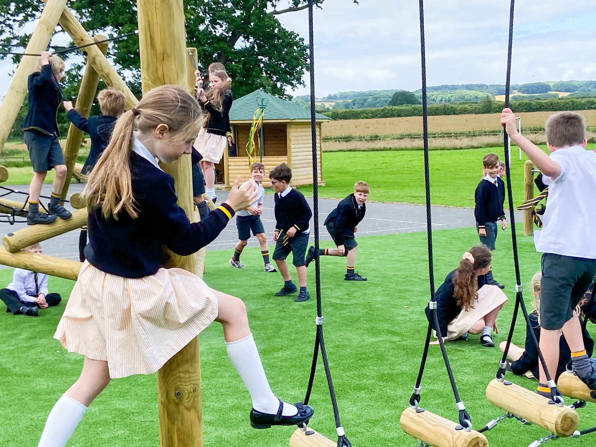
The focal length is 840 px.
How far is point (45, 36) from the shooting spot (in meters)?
6.97

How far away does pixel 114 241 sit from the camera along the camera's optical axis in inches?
129

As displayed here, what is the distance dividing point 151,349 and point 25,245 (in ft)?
12.3

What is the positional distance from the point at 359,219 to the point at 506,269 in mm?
2637

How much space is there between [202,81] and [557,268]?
5.47 meters

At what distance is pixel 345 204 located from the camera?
10868 millimetres

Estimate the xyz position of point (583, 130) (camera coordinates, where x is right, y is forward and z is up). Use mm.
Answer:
(1588, 4601, 517)

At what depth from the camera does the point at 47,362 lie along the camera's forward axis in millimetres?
7306

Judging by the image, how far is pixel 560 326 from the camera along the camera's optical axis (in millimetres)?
4581

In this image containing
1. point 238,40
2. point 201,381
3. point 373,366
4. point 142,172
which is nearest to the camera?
point 142,172

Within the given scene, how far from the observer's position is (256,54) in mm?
33971

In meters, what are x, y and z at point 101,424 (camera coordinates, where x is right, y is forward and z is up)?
(-1.28, 5.50, -1.32)

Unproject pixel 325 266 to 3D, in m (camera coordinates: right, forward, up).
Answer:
(0.43, 12.80, -0.66)

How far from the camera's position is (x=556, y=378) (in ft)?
15.2

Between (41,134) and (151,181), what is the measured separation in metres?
5.54

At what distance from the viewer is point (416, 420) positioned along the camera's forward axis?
406 cm

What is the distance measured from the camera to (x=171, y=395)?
3448 millimetres

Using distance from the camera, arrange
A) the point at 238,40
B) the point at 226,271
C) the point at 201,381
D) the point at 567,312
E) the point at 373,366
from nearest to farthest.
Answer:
1. the point at 567,312
2. the point at 201,381
3. the point at 373,366
4. the point at 226,271
5. the point at 238,40

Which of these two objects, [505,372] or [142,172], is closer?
[142,172]

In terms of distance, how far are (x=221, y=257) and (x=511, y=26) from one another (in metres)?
10.4

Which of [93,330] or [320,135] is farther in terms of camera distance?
[320,135]

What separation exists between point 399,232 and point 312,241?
602cm

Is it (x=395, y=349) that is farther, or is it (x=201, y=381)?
(x=395, y=349)
